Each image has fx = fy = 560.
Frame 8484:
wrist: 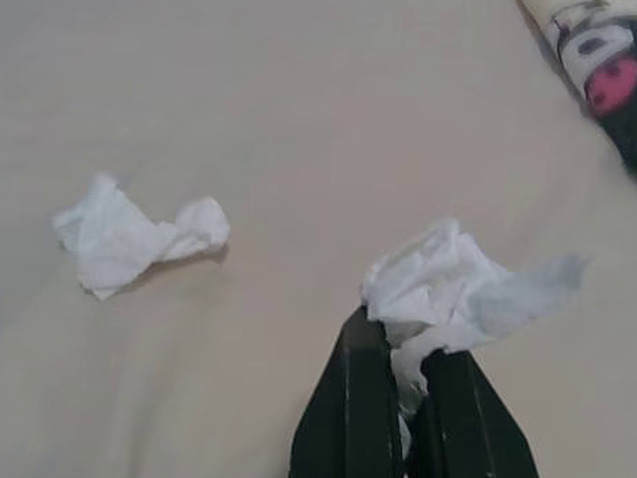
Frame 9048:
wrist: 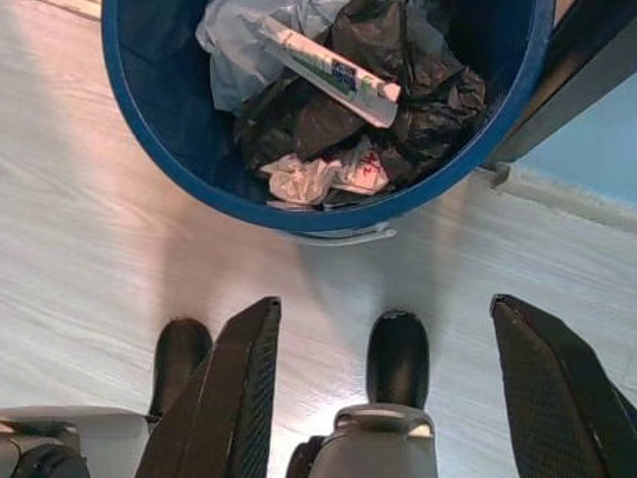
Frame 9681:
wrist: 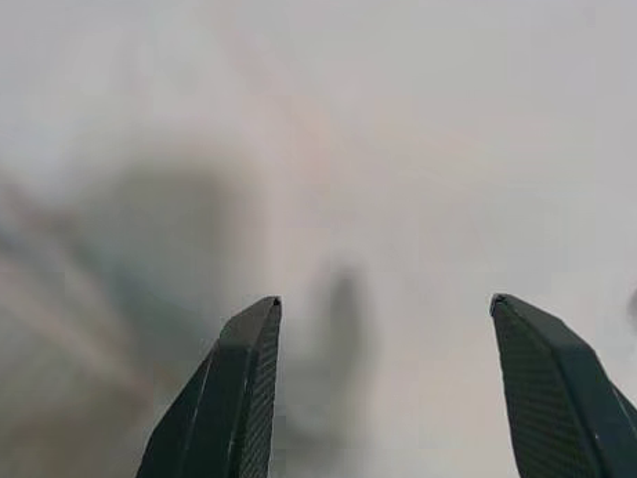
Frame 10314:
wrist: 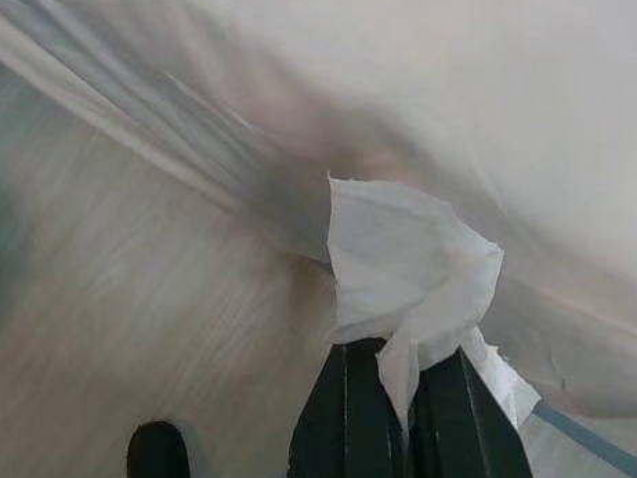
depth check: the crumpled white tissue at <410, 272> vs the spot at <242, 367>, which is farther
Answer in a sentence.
I'd go with the spot at <242, 367>.
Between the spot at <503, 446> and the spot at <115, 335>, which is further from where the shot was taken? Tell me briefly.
Probably the spot at <115, 335>.
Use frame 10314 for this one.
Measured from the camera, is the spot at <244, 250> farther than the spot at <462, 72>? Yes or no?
Yes
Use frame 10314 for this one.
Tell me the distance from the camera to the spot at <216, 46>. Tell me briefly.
Estimated at 8.8 inches.
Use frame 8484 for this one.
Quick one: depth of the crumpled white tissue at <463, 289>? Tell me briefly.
Somewhere near 3.4 inches.
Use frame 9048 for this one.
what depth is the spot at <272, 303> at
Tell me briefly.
Roughly 4.1 inches from the viewpoint.
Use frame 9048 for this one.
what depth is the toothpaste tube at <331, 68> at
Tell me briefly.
16.9 inches.
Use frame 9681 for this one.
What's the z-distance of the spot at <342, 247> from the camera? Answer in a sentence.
That's 8.8 inches.
